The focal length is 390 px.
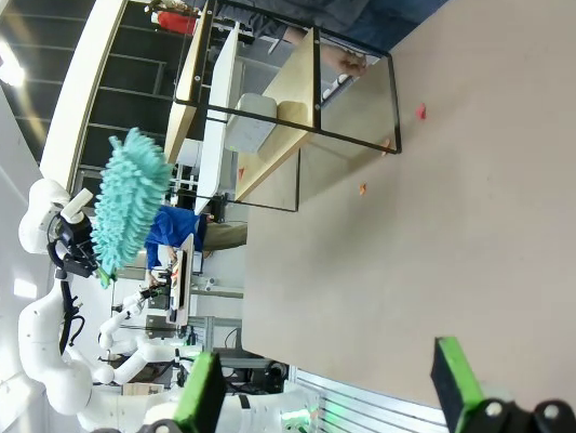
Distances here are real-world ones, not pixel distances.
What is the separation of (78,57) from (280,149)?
5830mm

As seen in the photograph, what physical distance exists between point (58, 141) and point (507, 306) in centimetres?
593.6

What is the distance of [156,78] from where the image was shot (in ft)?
18.312

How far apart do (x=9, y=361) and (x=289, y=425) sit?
356.0 cm

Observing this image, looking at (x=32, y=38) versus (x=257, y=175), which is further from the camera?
(x=32, y=38)

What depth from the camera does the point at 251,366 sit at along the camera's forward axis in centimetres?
216.3

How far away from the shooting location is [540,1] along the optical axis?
34.2 centimetres

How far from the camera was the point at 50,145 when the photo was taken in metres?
4.934

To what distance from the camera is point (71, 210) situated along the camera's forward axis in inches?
27.34

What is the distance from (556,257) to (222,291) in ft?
8.635

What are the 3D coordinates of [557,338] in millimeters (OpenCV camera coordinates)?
(257, 110, 299)

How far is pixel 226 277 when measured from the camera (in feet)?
10.129

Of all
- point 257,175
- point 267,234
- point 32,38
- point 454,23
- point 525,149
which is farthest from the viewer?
point 32,38

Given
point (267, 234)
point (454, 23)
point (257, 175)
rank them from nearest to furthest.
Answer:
point (454, 23) → point (257, 175) → point (267, 234)

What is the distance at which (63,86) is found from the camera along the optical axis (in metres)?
4.954

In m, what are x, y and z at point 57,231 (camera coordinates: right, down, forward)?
(-0.460, 0.023, 0.696)

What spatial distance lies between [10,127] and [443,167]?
351.7 centimetres

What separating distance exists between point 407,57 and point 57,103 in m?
5.781

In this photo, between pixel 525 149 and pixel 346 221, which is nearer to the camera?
pixel 525 149

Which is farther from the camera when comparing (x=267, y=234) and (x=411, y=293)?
(x=267, y=234)

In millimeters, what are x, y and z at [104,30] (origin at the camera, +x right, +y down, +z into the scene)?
(-2765, -2890, 5129)

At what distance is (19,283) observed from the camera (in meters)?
3.430

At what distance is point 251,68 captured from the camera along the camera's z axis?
2.299 metres
